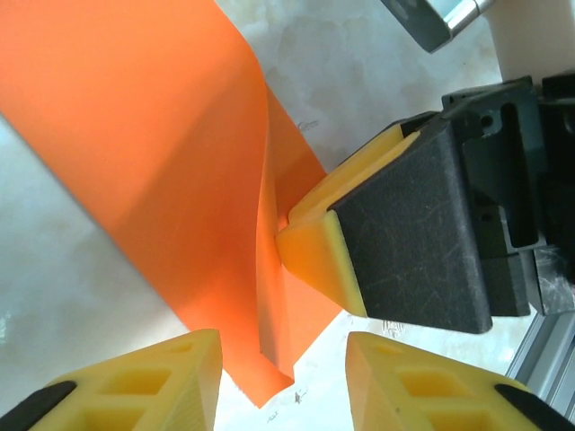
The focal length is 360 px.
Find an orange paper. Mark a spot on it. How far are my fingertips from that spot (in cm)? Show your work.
Where the fingertips would meet: at (284, 347), depth ~ 9.4 cm
Orange paper: at (140, 98), depth ~ 13.7 cm
Ahead = object depth - fingertip depth = 13.7 - 9.4 = 4.3 cm
Right of the fingertips ~ -5.6 cm
Down from the fingertips ~ -8.1 cm
Total distance = sqrt(ahead**2 + right**2 + down**2) = sqrt(4.3**2 + (-5.6)**2 + (-8.1)**2) = 10.7 cm
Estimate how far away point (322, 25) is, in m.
0.181
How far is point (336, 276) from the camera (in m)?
0.100
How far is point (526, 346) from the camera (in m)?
0.255
